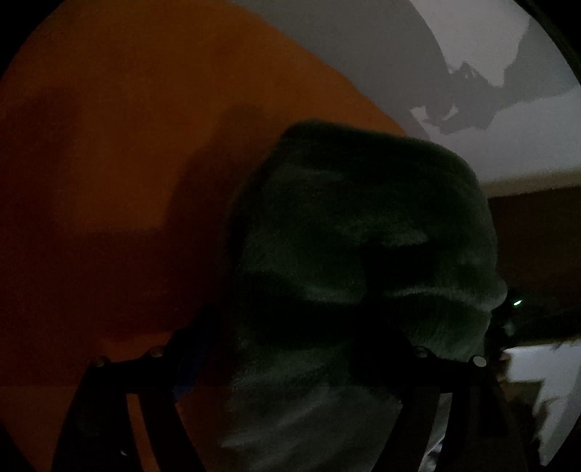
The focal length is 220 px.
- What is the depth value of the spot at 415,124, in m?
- The camera is 0.362 m from the spot at 415,124.
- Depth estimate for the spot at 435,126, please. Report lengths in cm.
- I'd say 34.4 cm.
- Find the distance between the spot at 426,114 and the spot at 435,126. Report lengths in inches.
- Straight line: 1.5 in.
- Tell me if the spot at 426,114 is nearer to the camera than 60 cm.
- Yes
